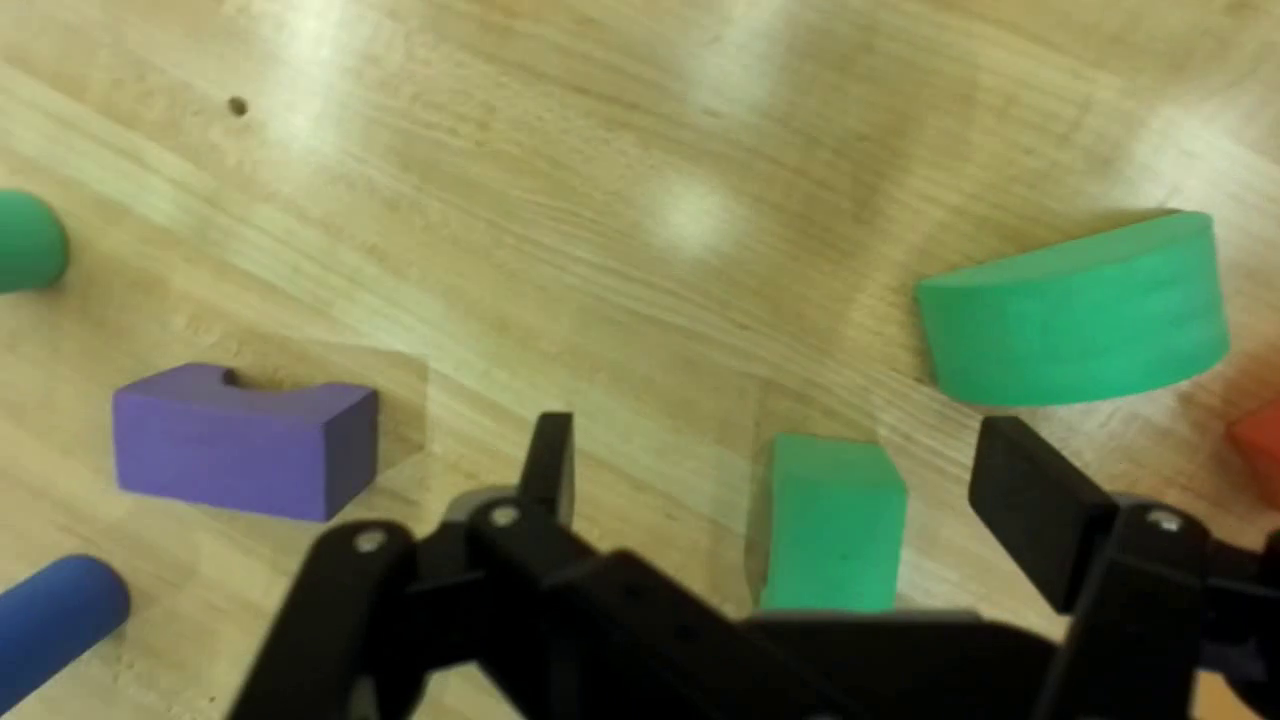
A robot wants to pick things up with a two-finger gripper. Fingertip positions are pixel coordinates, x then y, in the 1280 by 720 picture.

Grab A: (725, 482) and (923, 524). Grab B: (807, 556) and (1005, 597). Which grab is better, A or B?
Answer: A

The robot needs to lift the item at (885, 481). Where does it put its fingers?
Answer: [[734, 496], [918, 508]]

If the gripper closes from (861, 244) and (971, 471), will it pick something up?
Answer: No

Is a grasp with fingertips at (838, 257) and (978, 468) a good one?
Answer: No

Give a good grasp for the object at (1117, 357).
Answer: [[906, 348], [1225, 266]]

